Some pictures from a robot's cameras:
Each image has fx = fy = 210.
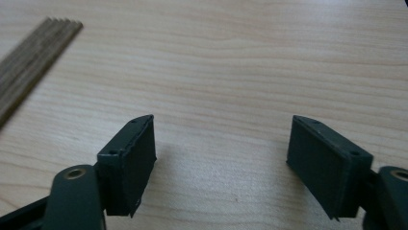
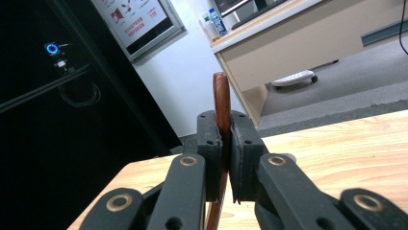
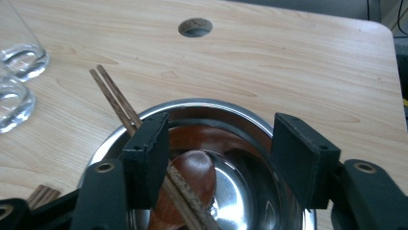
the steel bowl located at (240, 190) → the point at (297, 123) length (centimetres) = 8.8
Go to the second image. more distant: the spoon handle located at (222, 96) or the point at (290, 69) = point at (290, 69)
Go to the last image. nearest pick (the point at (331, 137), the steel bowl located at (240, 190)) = steel bowl located at (240, 190)
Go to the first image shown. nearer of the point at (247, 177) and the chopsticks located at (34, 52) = point at (247, 177)
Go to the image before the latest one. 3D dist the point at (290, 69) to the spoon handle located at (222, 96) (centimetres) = 141.6
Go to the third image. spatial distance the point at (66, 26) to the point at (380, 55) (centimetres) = 43.6
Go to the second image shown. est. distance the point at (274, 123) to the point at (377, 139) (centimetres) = 128.3
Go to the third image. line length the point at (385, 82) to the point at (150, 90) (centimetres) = 25.3
